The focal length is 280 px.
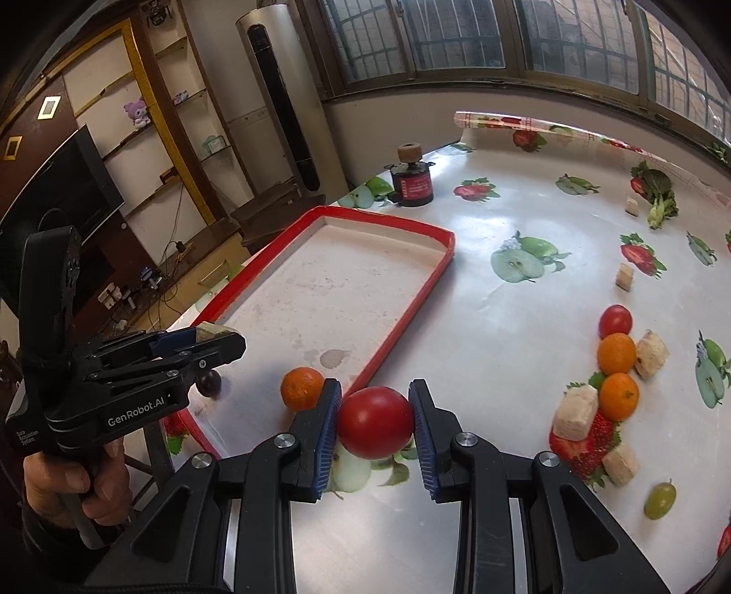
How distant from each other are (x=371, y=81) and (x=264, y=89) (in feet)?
2.349

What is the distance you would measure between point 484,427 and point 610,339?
0.395 ft

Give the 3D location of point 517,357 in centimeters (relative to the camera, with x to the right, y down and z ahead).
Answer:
(11.6, 3.4, 20.3)

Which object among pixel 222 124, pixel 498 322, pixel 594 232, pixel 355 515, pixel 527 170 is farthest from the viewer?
pixel 222 124

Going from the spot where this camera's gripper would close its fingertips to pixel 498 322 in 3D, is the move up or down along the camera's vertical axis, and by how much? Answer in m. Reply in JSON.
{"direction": "up", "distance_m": 0.030}

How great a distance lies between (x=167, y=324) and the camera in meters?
1.417

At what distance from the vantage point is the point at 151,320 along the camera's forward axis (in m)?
1.320

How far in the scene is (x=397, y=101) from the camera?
1.317 meters

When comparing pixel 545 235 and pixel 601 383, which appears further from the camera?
pixel 545 235

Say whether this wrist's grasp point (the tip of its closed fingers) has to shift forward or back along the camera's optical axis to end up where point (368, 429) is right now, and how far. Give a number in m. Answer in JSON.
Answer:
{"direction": "back", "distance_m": 0.034}

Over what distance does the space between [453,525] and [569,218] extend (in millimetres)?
380

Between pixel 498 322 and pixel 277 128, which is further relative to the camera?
pixel 277 128

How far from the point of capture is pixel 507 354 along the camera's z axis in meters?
0.207

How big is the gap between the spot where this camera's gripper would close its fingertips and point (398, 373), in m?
0.095

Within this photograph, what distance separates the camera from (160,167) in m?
1.296

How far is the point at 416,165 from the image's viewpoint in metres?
0.358

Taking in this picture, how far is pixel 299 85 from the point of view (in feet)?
4.364

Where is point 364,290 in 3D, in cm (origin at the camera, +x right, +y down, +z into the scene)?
(-0.9, -2.5, 28.5)

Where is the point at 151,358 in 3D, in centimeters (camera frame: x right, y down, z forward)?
(-16.6, 3.3, 16.2)

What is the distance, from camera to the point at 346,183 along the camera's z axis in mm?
2159

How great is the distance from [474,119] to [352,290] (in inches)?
17.47

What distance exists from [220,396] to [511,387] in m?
0.259

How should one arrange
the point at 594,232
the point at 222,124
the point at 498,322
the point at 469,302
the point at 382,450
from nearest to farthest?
the point at 382,450
the point at 498,322
the point at 469,302
the point at 594,232
the point at 222,124

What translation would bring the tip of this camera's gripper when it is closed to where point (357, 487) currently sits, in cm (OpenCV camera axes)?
(-1.2, 8.2, 3.9)

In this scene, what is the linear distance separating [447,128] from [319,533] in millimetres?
1671

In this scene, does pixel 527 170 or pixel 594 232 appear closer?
pixel 594 232

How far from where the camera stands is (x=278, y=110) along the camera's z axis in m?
1.404
